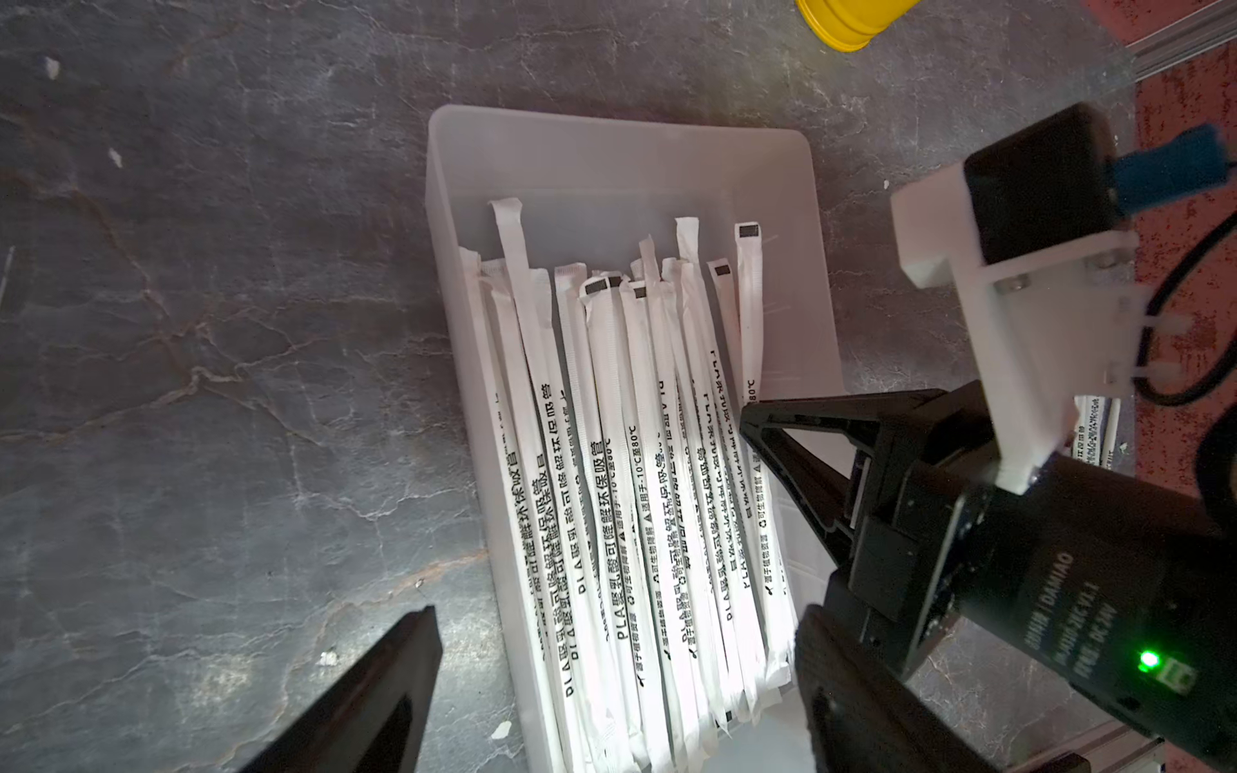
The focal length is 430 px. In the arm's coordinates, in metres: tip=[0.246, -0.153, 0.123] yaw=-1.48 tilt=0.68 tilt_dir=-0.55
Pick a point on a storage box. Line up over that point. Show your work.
Storage box: at (603, 181)
Spot straight below the gripper: (513, 522)
Error right in the picture ~ 0.046 m
Error up in the picture ~ 0.152 m
Picture right, in the arm's axes = (cos(yaw), sin(yaw)) = (cos(-1.48), sin(-1.48)) = (0.091, -0.996)
Picture up, in the arm's axes = (-sin(yaw), cos(yaw)) = (0.996, 0.091)
Move = error right * picture right + error up * picture up = 0.046 * (0.091, -0.996) + 0.152 * (0.996, 0.091) = (0.156, -0.032) m
Goal = tip + move = (0.246, -0.153) + (0.156, -0.032) = (0.402, -0.185) m
Length of the move = sqrt(0.156**2 + (-0.032)**2) = 0.159 m
Lined up before the move (within 0.02 m)? 0.159 >= 0.02, so no
